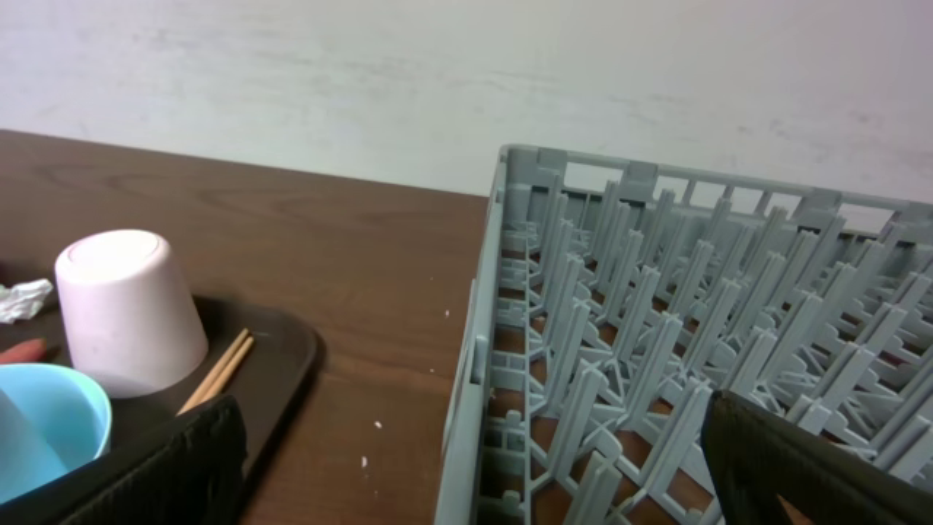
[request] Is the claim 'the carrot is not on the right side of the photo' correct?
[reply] Yes.
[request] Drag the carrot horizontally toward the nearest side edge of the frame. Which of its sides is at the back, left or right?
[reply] Right.
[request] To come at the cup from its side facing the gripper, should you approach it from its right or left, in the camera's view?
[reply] Right.
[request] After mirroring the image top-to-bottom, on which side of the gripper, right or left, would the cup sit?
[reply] Left.
